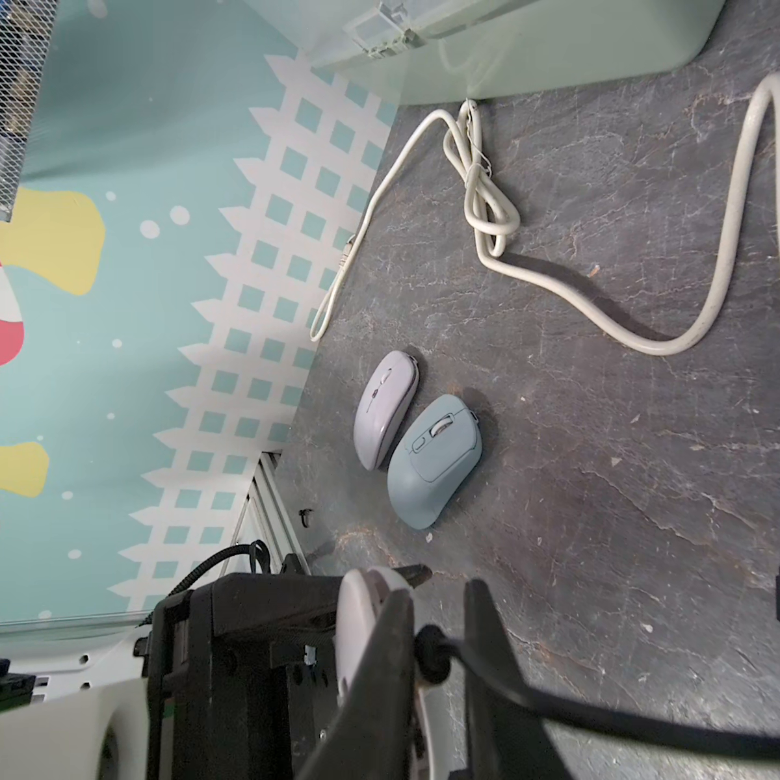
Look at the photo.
Is the blue-grey mouse at [438, 450] wider than 10 cm across? Answer yes or no.
No.
Which 3D move takes the blue-grey mouse at [438, 450] to the white wireless mouse at [394, 380], stated as camera left/right, up/down and forward/back distances? (Unit: cm)
3.9 cm to the left, 4.7 cm up, 8.1 cm forward.
